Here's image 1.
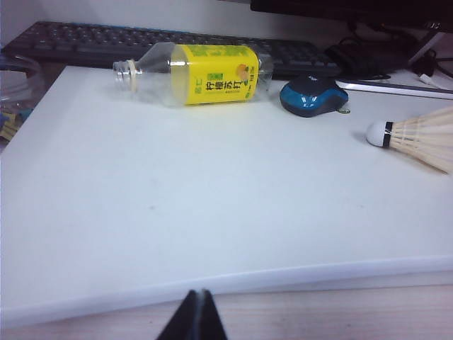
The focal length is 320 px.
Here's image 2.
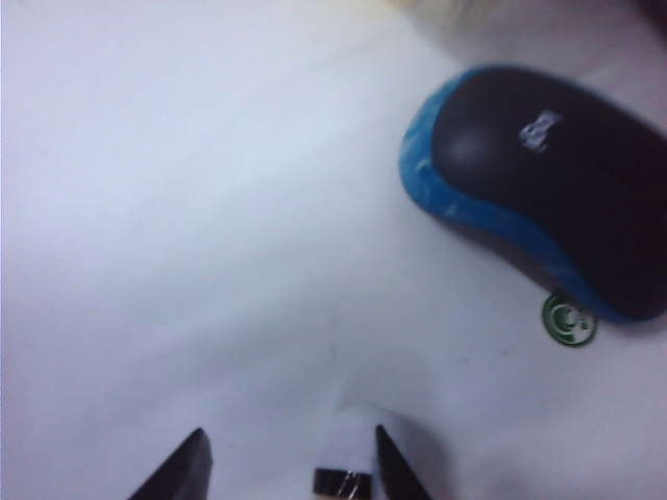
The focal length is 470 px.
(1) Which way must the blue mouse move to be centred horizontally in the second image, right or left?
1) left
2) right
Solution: 1
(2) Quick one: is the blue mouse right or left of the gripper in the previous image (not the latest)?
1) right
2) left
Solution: 1
